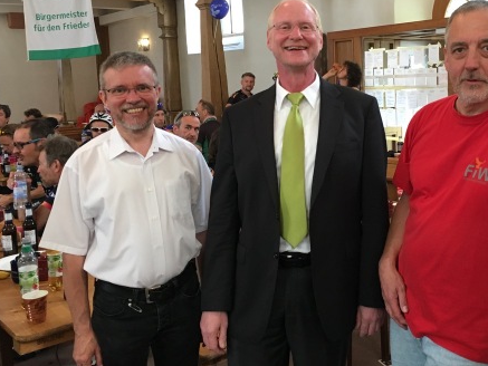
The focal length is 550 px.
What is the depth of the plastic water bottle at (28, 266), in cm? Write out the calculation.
Endpoints: (24, 238), (29, 292)
Actual size ≈ 25.5 cm
Apparent size = sqrt((29 - 24)^2 + (292 - 238)^2) = 54 px
Distance from the camera = focal length * actual size / apparent size = 550 * 25.5 / 54 = 259.7 cm
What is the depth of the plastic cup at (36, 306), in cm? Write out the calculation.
Endpoints: (35, 289), (35, 324)
Actual size ≈ 14.1 cm
Apparent size = 324 - 289 = 35 px
Distance from the camera = focal length * actual size / apparent size = 550 * 14.1 / 35 = 221.6 cm
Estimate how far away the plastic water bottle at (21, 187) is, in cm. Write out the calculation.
Endpoints: (21, 164), (18, 211)
Actual size ≈ 31.9 cm
Apparent size = sqrt((21 - 18)^2 + (211 - 164)^2) = 47 px
Distance from the camera = focal length * actual size / apparent size = 550 * 31.9 / 47 = 373.3 cm
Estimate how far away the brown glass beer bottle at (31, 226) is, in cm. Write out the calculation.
Endpoints: (30, 203), (32, 247)
Actual size ≈ 24.1 cm
Apparent size = sqrt((32 - 30)^2 + (247 - 203)^2) = 44 px
Distance from the camera = focal length * actual size / apparent size = 550 * 24.1 / 44 = 301.2 cm
